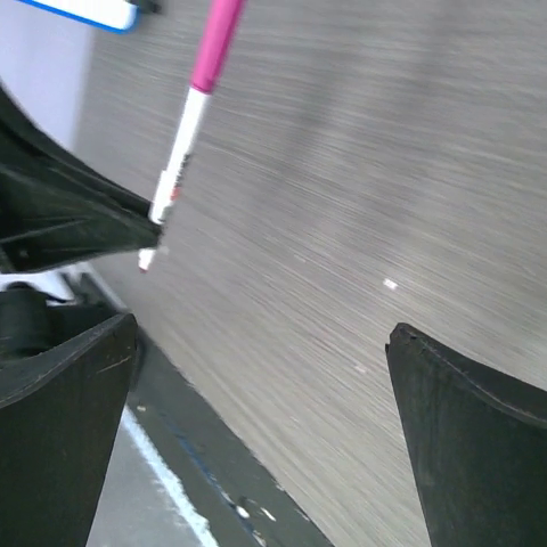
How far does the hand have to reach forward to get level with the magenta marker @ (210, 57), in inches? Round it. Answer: 4 in
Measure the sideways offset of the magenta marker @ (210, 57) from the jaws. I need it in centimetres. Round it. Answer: left 2 cm
